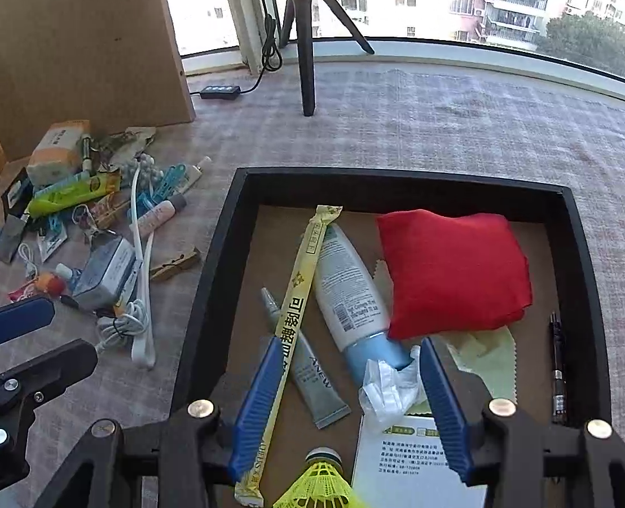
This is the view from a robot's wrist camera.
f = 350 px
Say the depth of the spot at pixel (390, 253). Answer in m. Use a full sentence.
Measured from the camera, the spot at pixel (390, 253) is 0.264 metres away.

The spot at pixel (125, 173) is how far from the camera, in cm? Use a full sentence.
In camera coordinates, the spot at pixel (125, 173) has a depth of 34.9 centimetres.

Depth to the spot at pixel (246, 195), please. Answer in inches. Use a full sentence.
The camera sees the spot at pixel (246, 195) at a depth of 12.3 inches.

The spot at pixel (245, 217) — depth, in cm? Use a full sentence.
In this image, the depth of the spot at pixel (245, 217) is roughly 31.1 centimetres.

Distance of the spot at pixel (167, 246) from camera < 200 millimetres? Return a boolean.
False

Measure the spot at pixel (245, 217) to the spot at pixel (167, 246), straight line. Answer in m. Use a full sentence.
Taking depth into account, the spot at pixel (245, 217) and the spot at pixel (167, 246) are 0.099 metres apart.

